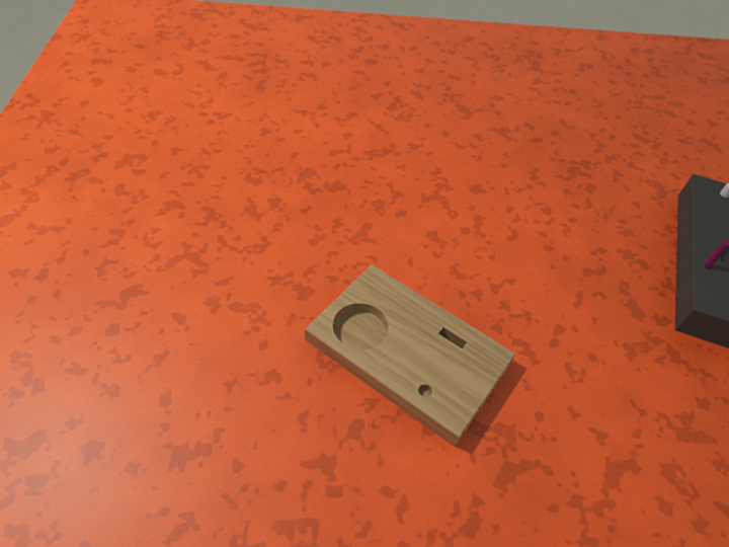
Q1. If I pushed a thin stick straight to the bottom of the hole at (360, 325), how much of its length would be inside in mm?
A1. Approximately 7 mm.

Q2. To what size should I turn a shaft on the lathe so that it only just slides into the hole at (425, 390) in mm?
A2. Approximately 7 mm.

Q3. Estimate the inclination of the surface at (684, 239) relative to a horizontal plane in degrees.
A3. Approximately 90 degrees.

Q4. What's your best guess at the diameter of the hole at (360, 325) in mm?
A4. Approximately 28 mm.

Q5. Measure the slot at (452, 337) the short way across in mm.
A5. Approximately 5 mm.

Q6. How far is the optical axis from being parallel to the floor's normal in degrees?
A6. Approximately 40 degrees.

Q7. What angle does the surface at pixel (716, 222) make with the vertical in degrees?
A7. Approximately 90 degrees.

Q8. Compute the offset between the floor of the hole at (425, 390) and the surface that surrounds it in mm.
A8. Approximately 4 mm.

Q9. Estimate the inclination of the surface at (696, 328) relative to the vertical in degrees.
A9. Approximately 0 degrees.

